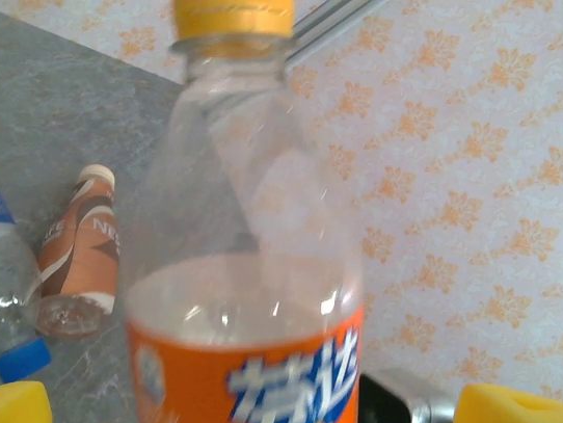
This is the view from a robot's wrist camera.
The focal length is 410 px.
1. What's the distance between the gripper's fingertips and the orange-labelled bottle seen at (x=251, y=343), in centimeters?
1.4 cm
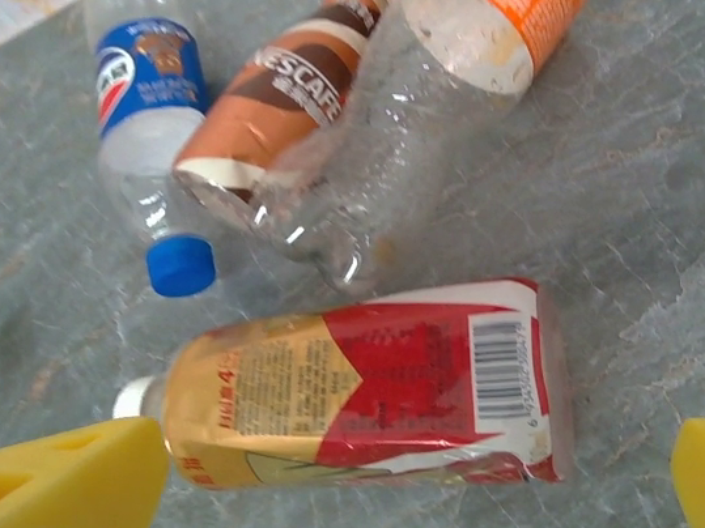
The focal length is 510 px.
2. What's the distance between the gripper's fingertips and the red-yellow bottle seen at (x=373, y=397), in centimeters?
6.5 cm
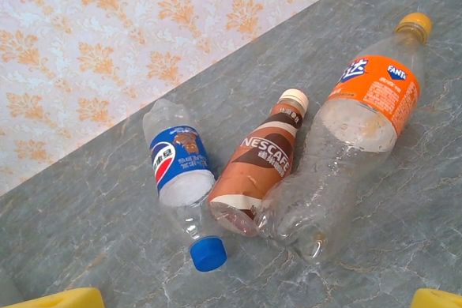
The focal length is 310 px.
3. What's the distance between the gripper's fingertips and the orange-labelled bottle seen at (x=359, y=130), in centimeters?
17.9 cm
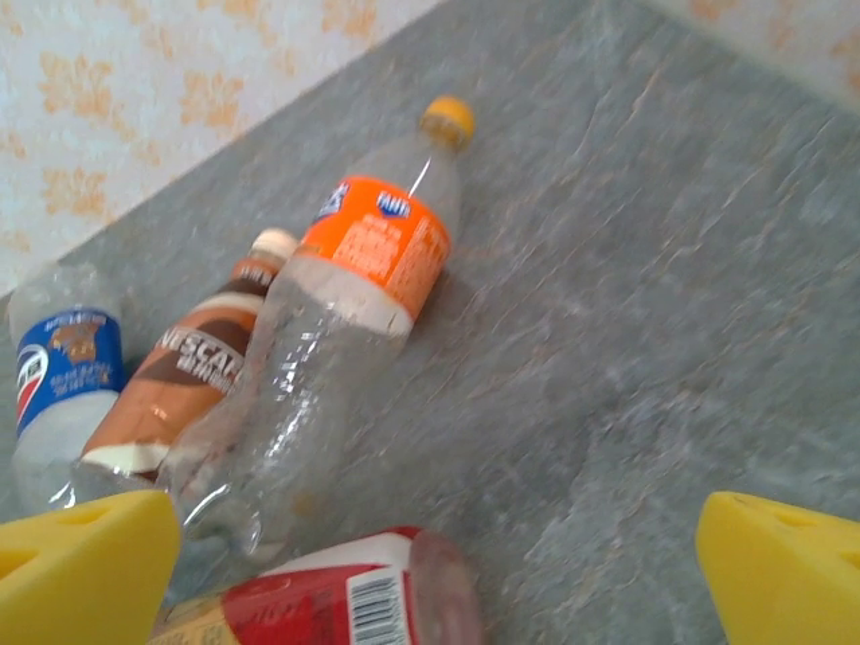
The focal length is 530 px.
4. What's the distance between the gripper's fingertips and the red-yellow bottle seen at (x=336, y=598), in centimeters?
9.2 cm
